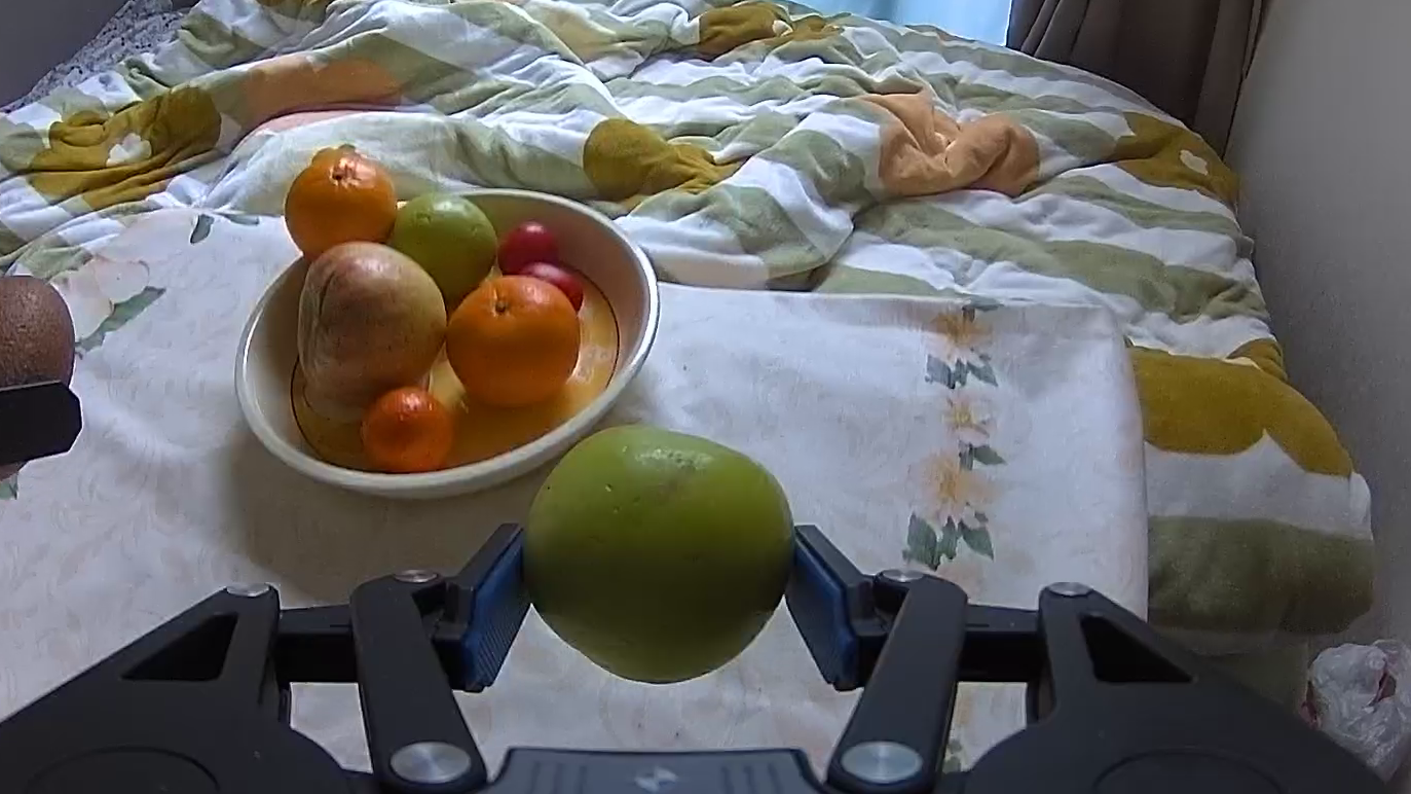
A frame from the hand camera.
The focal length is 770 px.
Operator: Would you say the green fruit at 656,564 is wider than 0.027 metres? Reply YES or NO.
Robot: YES
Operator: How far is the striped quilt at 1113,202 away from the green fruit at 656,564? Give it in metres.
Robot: 0.849
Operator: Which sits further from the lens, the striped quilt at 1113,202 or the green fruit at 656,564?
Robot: striped quilt
